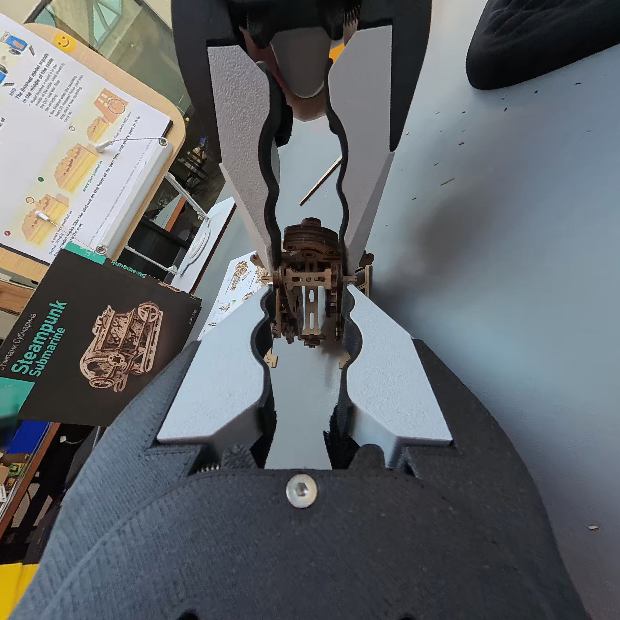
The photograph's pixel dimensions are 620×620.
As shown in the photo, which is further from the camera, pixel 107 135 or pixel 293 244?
pixel 107 135

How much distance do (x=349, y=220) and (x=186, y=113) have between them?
17.216 feet

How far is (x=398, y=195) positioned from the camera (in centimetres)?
19.7

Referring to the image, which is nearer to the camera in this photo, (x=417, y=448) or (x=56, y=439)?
(x=417, y=448)

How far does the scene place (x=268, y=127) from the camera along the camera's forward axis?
0.382ft

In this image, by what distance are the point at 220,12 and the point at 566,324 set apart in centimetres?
17.9

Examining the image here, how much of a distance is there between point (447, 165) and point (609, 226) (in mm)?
100

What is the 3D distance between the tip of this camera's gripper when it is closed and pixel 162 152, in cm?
40.4

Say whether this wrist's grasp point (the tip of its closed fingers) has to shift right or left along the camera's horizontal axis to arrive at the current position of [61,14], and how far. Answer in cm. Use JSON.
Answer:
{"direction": "left", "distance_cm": 282.9}

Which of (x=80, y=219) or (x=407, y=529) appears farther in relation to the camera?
(x=80, y=219)

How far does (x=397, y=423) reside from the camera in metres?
0.066

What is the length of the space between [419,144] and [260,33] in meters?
0.148

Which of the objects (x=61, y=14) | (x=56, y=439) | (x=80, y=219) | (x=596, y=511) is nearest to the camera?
(x=596, y=511)

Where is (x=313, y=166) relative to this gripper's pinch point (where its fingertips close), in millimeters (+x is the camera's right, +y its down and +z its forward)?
(5, -163, 169)

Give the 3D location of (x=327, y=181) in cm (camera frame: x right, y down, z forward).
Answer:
(1.9, -14.0, 28.4)

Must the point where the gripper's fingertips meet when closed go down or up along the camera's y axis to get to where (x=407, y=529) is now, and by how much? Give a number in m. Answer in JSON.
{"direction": "down", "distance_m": 0.052}

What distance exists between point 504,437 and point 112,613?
0.081 metres

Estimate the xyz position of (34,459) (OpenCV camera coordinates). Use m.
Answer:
(-1.360, 0.736, 1.282)

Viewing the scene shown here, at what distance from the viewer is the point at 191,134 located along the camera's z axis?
4286 millimetres

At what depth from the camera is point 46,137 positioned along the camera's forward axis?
365 millimetres

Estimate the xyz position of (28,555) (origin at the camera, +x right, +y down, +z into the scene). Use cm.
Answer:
(-45.2, 39.4, 41.7)

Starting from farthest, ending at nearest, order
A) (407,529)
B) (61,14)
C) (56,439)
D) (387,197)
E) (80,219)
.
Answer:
(61,14) → (56,439) → (80,219) → (387,197) → (407,529)

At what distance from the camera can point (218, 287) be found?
38.5 centimetres

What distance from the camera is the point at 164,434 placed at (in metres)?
0.064

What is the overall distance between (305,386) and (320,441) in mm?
38

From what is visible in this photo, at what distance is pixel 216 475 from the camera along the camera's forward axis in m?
0.052

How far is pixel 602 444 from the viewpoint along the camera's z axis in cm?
8.5
